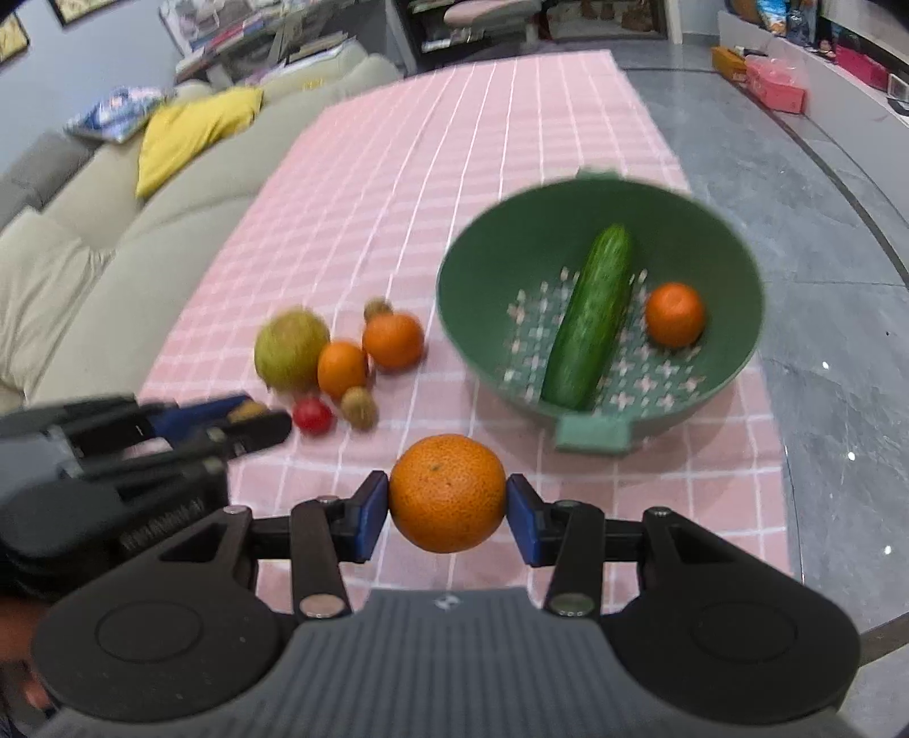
1. To slide the large green fruit at (291,342) until it touches the cucumber, which way, left or right, must the large green fruit at (291,342) be pushed as seen in the image?
right
2. Would a robot that believes the large green fruit at (291,342) is further right than the cucumber in this view be mistaken?
yes
3. After a horizontal flip (left swapped with right), which half of the image would the red tomato at (313,416) be in, right or left?
right
